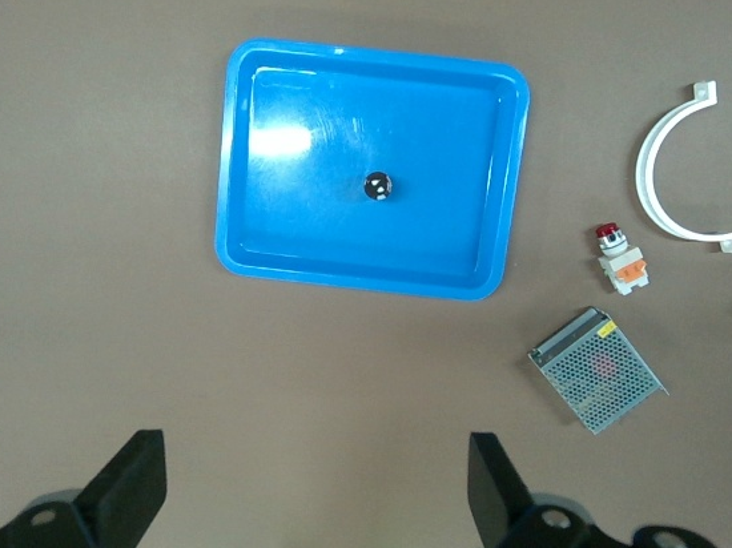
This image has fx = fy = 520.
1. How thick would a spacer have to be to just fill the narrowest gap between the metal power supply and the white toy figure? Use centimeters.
2.8
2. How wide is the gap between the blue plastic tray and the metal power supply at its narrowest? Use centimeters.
9.4
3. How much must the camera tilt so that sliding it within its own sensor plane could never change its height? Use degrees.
10
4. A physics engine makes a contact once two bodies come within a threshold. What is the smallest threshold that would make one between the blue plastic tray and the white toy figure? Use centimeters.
10.3
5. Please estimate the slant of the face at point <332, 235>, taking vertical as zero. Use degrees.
90
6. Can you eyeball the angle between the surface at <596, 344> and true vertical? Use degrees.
88
